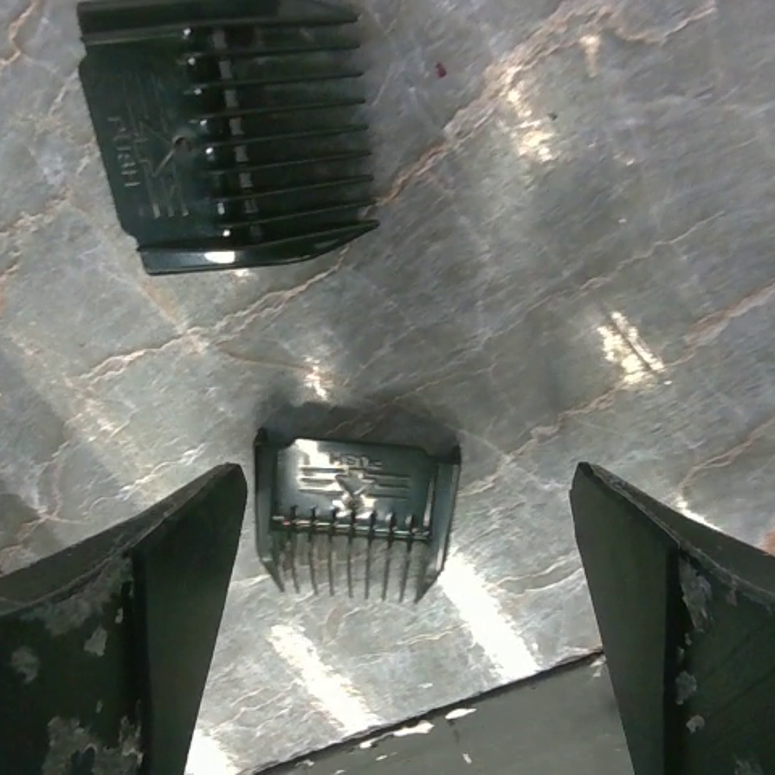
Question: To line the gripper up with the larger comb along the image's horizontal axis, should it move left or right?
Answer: Left

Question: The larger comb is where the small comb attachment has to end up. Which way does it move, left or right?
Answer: Left

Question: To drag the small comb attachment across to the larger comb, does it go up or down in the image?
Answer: Up

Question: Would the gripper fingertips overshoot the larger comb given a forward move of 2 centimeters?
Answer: No

